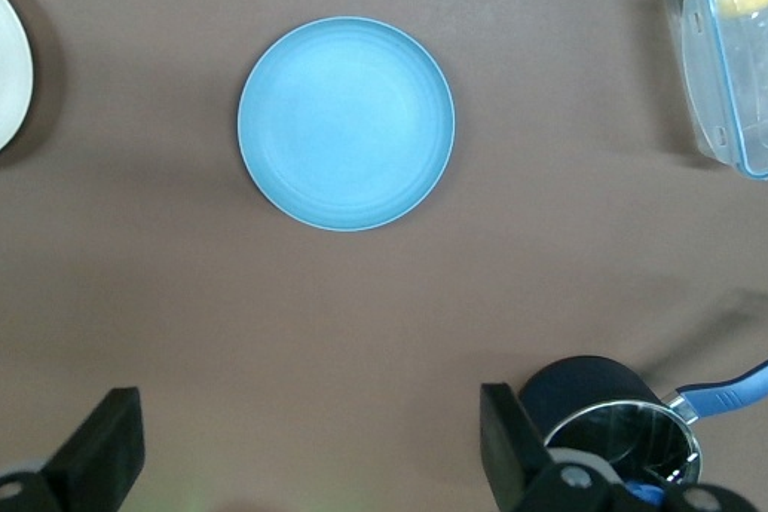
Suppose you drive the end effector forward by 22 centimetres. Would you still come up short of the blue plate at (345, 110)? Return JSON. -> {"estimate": true}
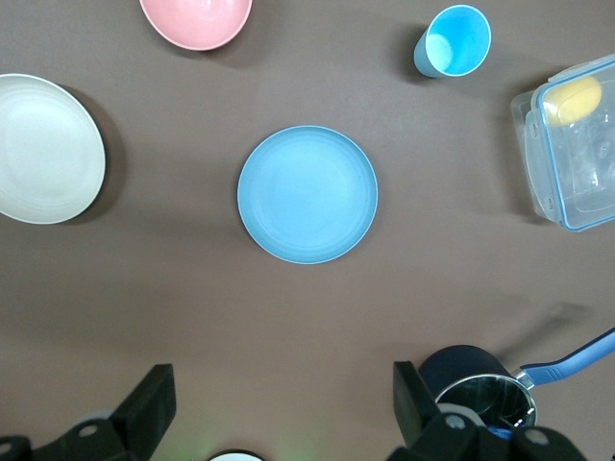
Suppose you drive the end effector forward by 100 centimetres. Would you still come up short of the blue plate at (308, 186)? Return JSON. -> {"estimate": false}
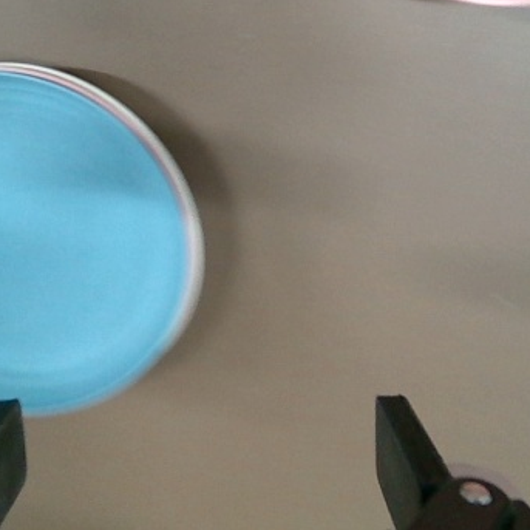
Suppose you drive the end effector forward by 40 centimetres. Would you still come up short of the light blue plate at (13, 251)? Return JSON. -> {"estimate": false}
